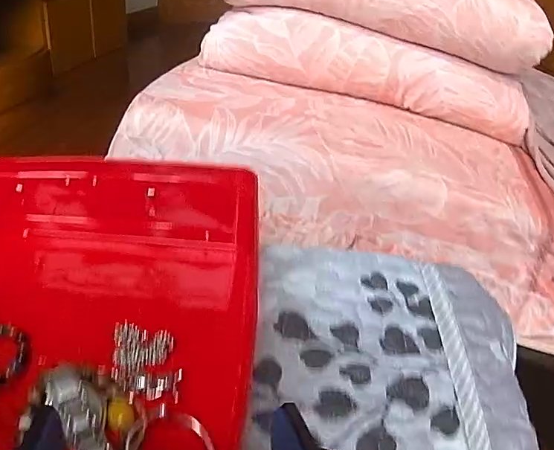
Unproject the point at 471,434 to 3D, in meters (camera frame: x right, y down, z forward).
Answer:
(0.120, 0.113, 0.230)

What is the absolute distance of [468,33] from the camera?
687mm

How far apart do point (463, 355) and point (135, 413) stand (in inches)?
8.26

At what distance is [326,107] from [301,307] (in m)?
0.541

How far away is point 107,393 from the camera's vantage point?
0.208m

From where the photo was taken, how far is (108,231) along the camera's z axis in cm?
32.1

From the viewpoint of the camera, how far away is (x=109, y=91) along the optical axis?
1992mm

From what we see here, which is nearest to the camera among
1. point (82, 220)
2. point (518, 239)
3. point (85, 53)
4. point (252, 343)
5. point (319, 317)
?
point (252, 343)

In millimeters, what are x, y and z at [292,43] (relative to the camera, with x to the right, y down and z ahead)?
(41, -323, 775)

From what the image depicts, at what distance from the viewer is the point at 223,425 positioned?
0.705 feet

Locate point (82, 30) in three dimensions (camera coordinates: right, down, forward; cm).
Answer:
(-97.8, -109.7, 216.7)

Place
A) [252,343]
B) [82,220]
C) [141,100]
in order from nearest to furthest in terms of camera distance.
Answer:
[252,343] < [82,220] < [141,100]

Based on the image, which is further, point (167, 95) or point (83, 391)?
point (167, 95)

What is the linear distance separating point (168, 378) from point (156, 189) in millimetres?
133

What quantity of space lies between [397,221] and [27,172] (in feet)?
1.629

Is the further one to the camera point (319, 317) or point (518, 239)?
point (518, 239)

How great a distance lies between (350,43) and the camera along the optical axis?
75.7 centimetres

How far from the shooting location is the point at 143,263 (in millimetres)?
308

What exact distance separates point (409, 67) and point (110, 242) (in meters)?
0.636

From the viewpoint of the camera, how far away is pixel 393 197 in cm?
63.6

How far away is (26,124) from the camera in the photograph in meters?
1.630

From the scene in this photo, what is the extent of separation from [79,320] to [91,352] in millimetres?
27

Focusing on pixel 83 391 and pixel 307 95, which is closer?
pixel 83 391
